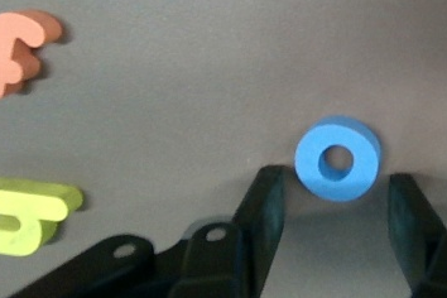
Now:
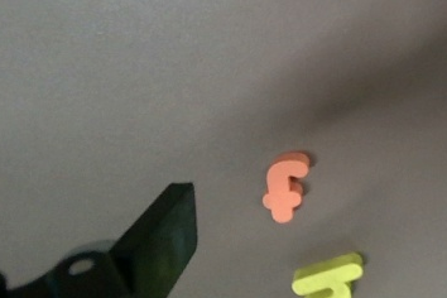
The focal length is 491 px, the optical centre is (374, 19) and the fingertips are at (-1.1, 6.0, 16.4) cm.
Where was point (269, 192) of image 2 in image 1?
out of view
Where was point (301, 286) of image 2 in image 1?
out of view
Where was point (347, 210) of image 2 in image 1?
[87, 124]
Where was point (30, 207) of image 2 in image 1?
out of view
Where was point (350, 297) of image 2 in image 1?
[39, 242]
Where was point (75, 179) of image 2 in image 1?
out of view
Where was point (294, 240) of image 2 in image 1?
out of view
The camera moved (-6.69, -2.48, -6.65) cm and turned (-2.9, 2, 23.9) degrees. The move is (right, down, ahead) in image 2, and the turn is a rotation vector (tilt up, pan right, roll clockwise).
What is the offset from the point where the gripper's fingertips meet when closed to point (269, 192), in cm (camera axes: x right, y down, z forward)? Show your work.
Match in image 1: out of view, so can't triangulate
Estimated depth ≈ 21.2 cm
Right of the camera = (x − centre x) × depth ÷ focal length = (269 − 374) × 21.2 ÷ 491 = -4.5 cm
Down from the camera = (y − centre y) × depth ÷ focal length = (192 − 19) × 21.2 ÷ 491 = 7.5 cm
Offset = (right, down, depth) − fingertips = (-4.5, 7.5, 21.2) − (-1.1, 6.0, 16.4) = (-3.4, 1.5, 4.8) cm
Would closing now pinch that exact spot? no
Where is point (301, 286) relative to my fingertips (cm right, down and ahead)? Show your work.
Match in image 1: out of view, so can't triangulate
Estimated depth ≈ 22.4 cm
Right of the camera = (x − centre x) × depth ÷ focal length = (301 − 374) × 22.4 ÷ 491 = -3.3 cm
Down from the camera = (y − centre y) × depth ÷ focal length = (286 − 19) × 22.4 ÷ 491 = 12.2 cm
Offset = (right, down, depth) − fingertips = (-3.3, 12.2, 22.4) − (-1.1, 6.0, 16.4) = (-2.2, 6.2, 6.0) cm
Would closing now pinch that exact spot? no
